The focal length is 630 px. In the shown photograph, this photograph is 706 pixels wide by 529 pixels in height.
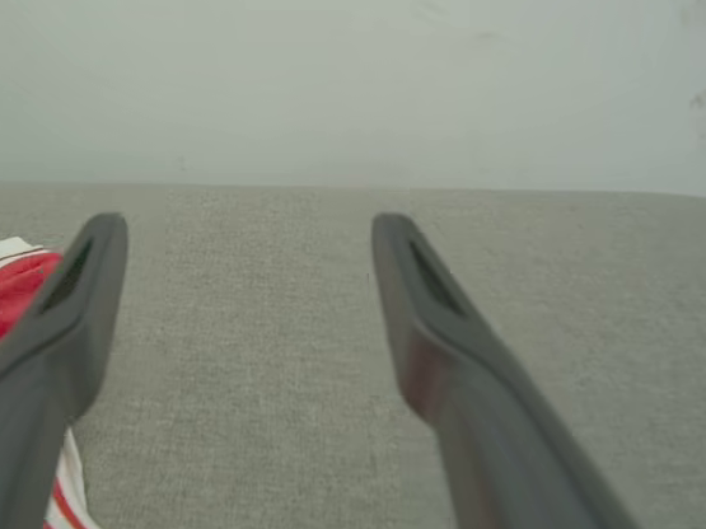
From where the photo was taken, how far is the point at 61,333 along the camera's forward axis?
7.9 cm

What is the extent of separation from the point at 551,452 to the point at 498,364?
0.013m

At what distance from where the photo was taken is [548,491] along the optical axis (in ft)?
0.228

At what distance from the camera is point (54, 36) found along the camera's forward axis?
517 millimetres

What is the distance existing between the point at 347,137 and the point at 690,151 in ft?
1.033

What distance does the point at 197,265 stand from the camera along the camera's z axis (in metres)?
0.335

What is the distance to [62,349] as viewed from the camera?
0.079m

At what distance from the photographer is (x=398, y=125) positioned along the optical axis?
23.15 inches

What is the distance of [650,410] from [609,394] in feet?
0.050

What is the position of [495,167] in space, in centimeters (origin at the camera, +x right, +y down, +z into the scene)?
(13.3, -9.4, 61.8)

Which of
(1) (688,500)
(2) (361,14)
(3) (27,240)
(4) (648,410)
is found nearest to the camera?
(1) (688,500)

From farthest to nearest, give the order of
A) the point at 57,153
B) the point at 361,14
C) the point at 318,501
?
the point at 57,153, the point at 361,14, the point at 318,501

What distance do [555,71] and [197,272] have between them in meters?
0.396

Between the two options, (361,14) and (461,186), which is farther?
(461,186)

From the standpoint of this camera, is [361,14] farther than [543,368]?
Yes

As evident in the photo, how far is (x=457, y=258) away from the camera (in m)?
0.363

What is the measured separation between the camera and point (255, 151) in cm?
59.3

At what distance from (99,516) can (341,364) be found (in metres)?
0.116

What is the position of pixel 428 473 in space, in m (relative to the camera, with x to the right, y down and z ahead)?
(0.026, 0.075, 0.242)

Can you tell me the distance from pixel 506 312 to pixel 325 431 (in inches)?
4.77

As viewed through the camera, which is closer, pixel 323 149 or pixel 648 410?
pixel 648 410

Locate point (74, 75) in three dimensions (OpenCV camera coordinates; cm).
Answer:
(-26.0, -17.7, 53.9)

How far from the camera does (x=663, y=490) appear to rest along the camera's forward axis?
251 mm
